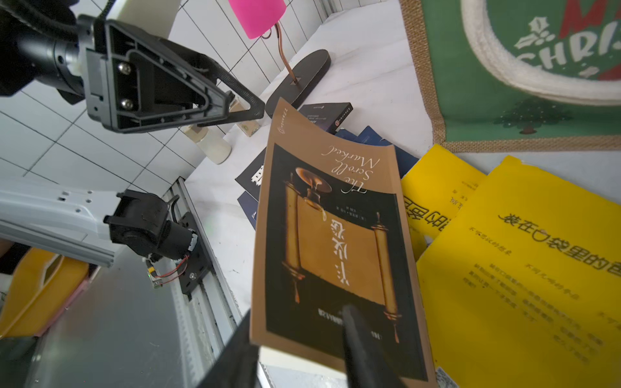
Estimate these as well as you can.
The tan-and-black book located at (330, 235) and pixel (187, 54) differ in depth, and the closer of them is the tan-and-black book located at (330, 235).
Pixel (367, 132) and pixel (436, 170) differ in depth, and the closer of them is pixel (436, 170).
Pixel (452, 200) and pixel (47, 363) differ in depth, and the closer of them is pixel (452, 200).
